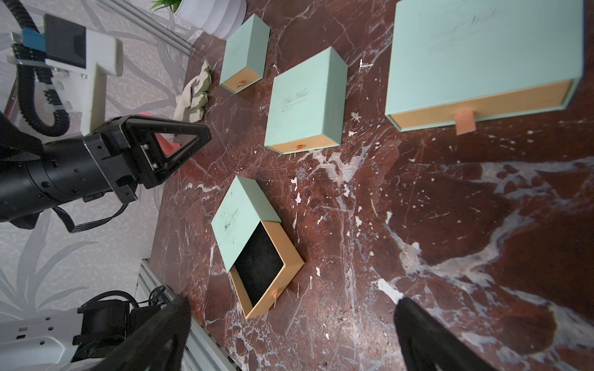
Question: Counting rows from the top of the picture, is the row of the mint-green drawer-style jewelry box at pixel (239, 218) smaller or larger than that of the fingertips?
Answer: Smaller.

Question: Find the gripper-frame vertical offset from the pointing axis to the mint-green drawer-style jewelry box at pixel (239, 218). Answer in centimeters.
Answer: Down 7.3 cm.

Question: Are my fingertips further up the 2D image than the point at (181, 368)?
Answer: Yes.

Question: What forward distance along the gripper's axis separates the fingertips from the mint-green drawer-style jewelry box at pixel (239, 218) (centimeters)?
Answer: 17.0 cm.

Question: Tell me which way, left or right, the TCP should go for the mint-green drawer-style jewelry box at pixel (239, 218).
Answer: Left.

